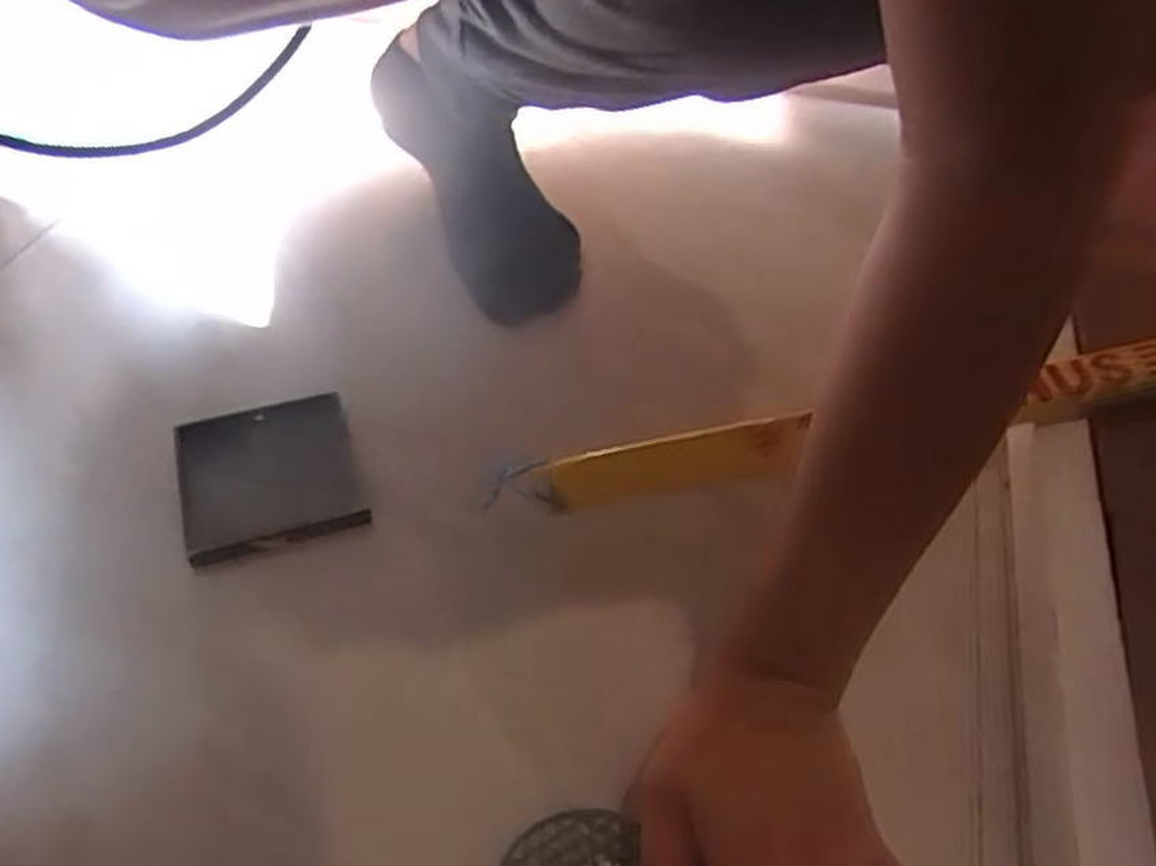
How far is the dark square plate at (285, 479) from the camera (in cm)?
45.6
